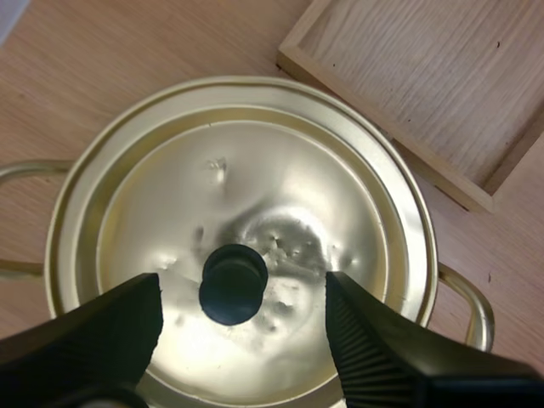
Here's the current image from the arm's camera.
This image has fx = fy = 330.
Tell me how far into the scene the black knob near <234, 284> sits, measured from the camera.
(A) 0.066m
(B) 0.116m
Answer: (B) 0.116m
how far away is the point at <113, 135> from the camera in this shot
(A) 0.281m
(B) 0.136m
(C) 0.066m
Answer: (B) 0.136m
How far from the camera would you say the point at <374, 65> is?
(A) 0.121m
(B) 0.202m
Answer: (B) 0.202m
